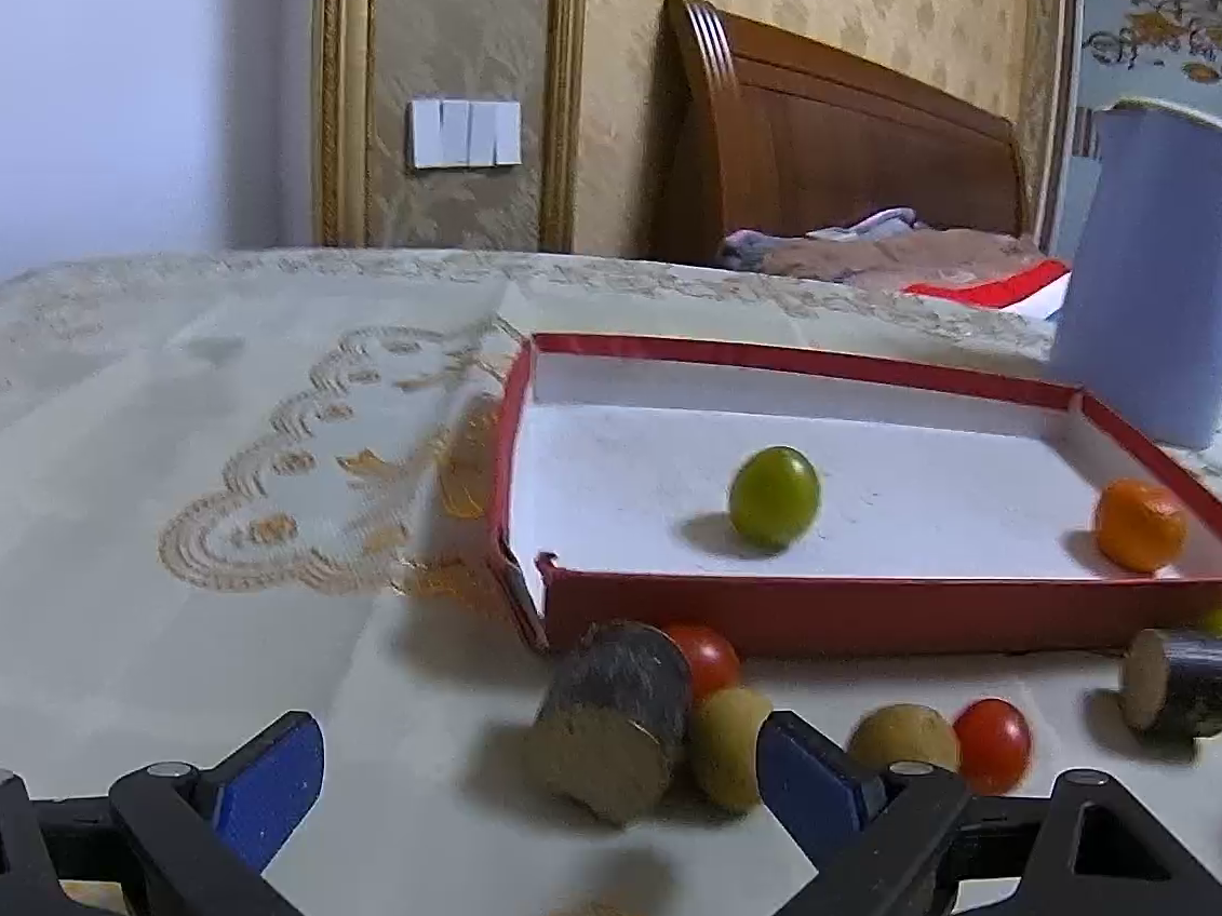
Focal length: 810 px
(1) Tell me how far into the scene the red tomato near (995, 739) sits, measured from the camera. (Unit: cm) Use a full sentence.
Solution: The red tomato near (995, 739) lies at roughly 17.6 cm from the camera.
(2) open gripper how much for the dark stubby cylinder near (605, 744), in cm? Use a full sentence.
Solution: The dark stubby cylinder near (605, 744) measures 3.2 cm across.
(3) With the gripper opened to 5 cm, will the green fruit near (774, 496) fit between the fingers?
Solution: yes
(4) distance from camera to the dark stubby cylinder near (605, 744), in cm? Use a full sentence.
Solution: From where the picture was taken, the dark stubby cylinder near (605, 744) is about 16.9 cm away.
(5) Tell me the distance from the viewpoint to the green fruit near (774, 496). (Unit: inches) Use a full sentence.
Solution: In camera coordinates, the green fruit near (774, 496) has a depth of 10.6 in.
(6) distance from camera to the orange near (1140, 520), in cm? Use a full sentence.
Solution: The orange near (1140, 520) lies at roughly 26.8 cm from the camera.
